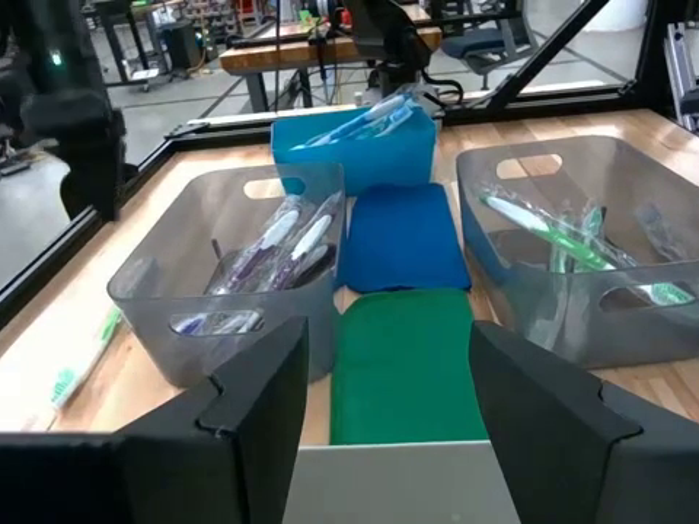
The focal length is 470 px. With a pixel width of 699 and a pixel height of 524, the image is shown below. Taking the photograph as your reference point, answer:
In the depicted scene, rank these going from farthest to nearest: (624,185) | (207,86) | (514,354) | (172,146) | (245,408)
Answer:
(207,86), (172,146), (624,185), (514,354), (245,408)

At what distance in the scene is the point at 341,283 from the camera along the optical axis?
404mm

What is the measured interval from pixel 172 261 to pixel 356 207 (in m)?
0.22

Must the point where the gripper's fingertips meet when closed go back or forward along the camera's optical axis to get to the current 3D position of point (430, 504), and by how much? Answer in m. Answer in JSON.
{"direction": "forward", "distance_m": 0.066}

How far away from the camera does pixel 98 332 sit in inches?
15.17

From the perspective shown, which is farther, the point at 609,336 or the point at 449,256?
the point at 449,256

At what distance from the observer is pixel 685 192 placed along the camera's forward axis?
324mm

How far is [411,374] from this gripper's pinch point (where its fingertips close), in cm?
20.8

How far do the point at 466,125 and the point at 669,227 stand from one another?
1.370 feet

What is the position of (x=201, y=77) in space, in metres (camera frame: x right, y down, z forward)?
(-1.644, -2.046, 5.254)

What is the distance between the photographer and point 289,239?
0.41m

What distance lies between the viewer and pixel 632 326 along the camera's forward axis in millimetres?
286

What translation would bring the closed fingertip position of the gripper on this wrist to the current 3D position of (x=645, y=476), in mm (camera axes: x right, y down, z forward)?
(23, 4, -57)

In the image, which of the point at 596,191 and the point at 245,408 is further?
the point at 596,191

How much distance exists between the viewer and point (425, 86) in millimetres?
701

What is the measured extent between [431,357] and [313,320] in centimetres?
8.8

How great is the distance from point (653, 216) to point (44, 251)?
56.6 centimetres

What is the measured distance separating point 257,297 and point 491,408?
19.1 cm

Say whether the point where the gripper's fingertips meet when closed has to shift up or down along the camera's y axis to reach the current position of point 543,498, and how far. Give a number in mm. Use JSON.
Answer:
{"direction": "down", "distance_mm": 18}

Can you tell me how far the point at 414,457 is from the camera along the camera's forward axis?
16.6 centimetres

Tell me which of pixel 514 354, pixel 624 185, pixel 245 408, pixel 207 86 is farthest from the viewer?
pixel 207 86

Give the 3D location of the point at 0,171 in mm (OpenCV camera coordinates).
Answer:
(-2636, -687, 3543)

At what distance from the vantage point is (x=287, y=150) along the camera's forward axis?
0.52m

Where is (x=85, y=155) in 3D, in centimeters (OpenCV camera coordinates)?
(-21.7, -8.8, 38.6)

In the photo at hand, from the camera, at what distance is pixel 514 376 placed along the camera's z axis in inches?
3.26

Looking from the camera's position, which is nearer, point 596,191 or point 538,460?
point 538,460

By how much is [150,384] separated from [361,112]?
0.41 meters
